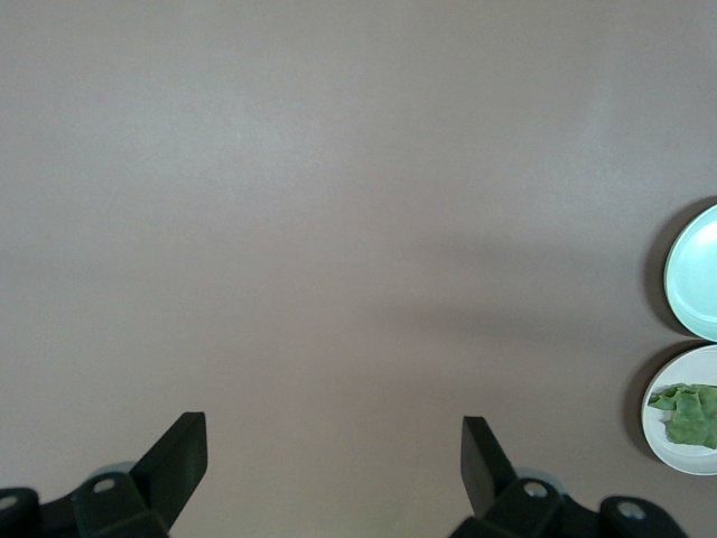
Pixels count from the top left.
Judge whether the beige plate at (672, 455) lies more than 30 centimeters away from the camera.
Yes
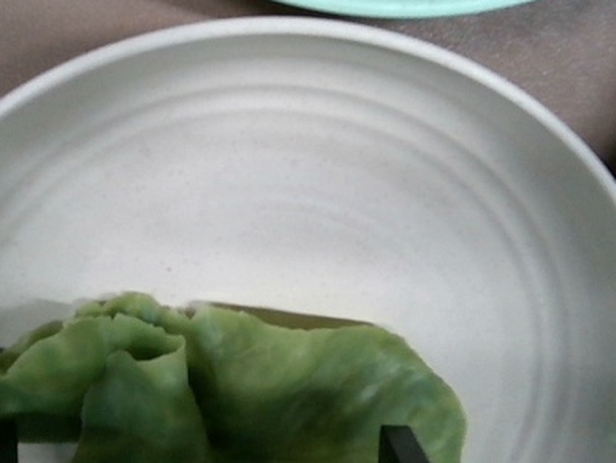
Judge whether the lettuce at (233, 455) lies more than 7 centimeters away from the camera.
Yes
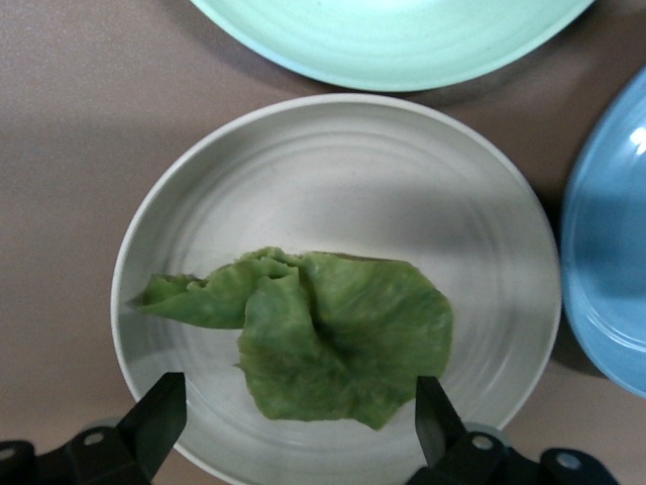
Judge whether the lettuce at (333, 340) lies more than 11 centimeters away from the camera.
Yes
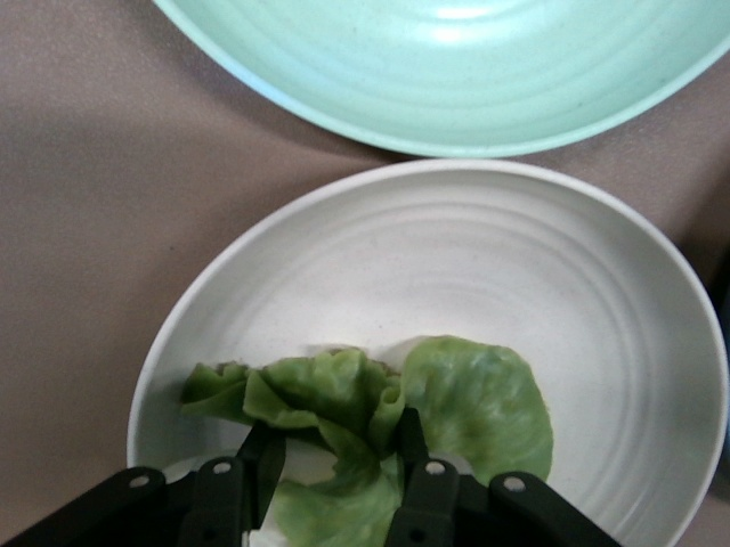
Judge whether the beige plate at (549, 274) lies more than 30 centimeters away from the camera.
No
